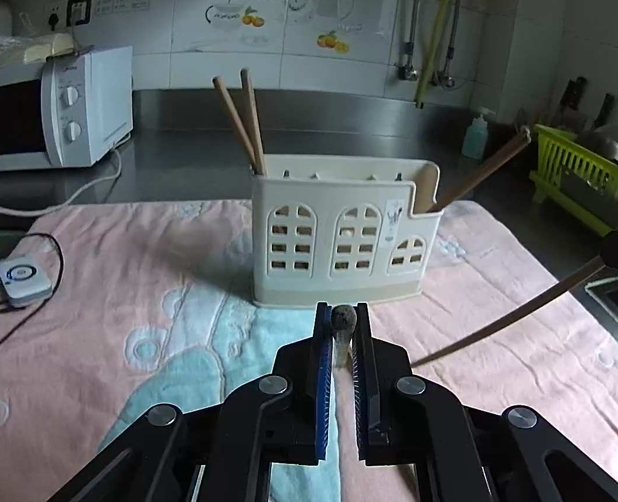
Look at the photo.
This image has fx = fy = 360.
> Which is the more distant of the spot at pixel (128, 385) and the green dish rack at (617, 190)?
The green dish rack at (617, 190).
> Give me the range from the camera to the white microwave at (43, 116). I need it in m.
Estimated at 0.563 meters.
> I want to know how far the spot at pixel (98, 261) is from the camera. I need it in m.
Somewhere near 0.404 meters.
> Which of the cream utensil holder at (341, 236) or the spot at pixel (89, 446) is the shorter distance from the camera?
Pretty sure it's the spot at pixel (89, 446).
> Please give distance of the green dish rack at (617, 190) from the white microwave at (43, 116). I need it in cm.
Somewhere around 116.9 centimeters.
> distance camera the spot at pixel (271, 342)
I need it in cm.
33.2 centimeters from the camera.
